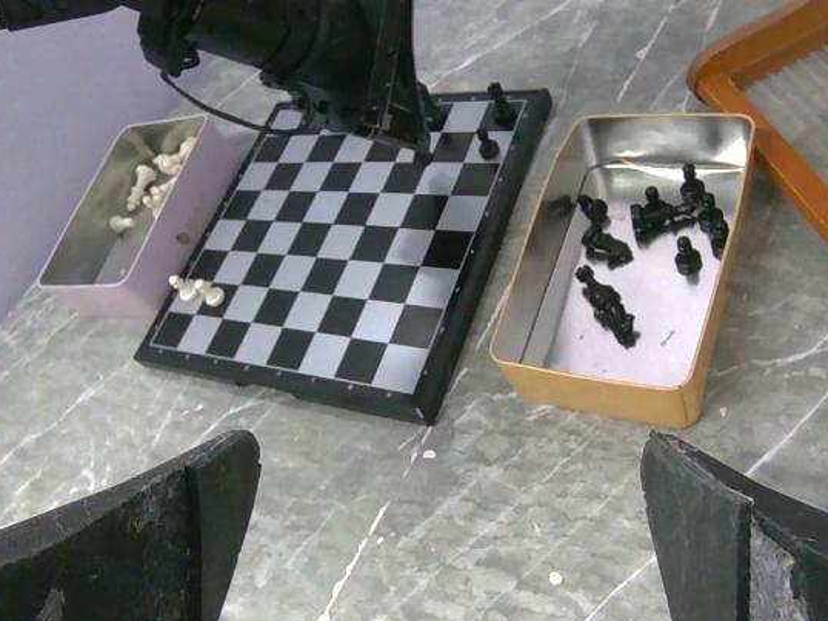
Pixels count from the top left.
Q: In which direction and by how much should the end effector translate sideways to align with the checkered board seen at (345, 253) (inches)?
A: 3.7 inches left
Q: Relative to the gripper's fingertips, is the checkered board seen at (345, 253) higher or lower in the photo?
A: higher
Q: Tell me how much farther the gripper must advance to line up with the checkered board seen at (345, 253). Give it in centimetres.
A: 31.4 centimetres
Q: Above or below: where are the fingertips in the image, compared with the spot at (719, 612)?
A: above
